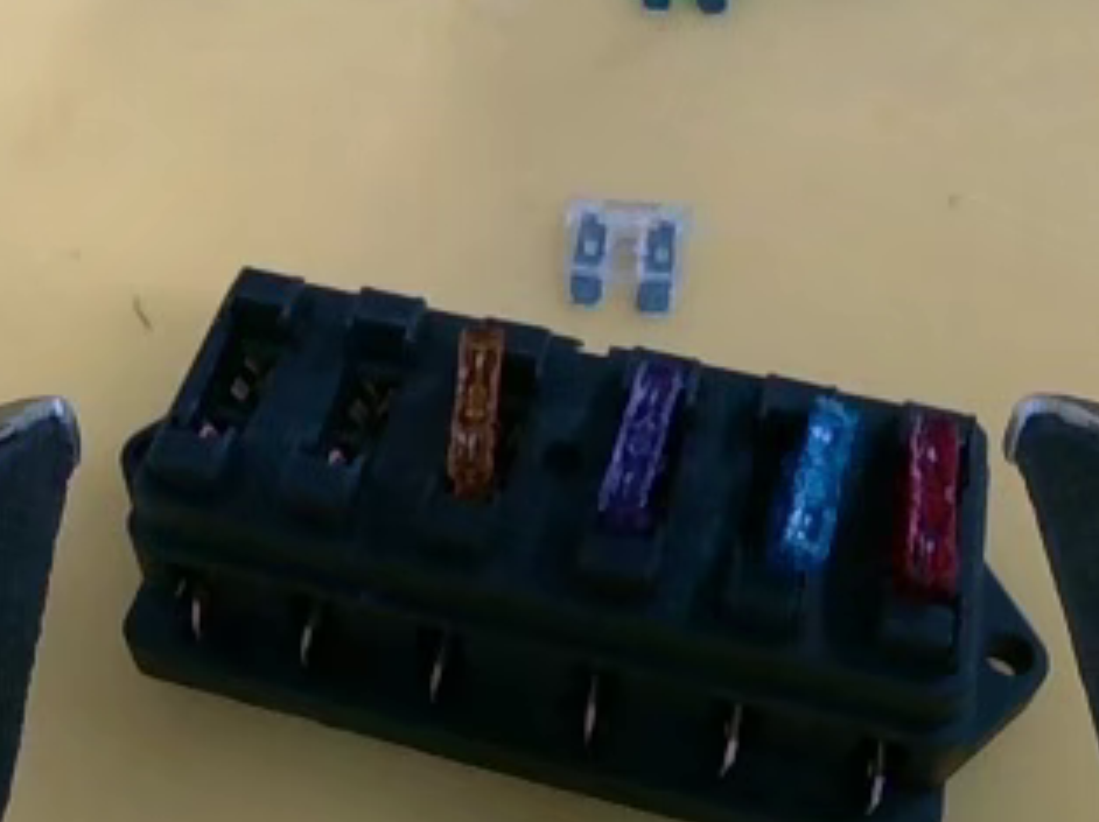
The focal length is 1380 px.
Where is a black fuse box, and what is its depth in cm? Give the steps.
Location: (512, 627)
Endpoints: (139, 436), (1042, 676)
Size in the image = √((1042 − 139)² + (676 − 436)²) = 934 px
Real size ≈ 9.9 cm
Depth = focal length × real size / size in the image = 1380 × 9.9 / 934 = 14.6 cm
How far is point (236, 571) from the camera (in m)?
0.146
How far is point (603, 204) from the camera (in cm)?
19.7
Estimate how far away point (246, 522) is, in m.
0.142
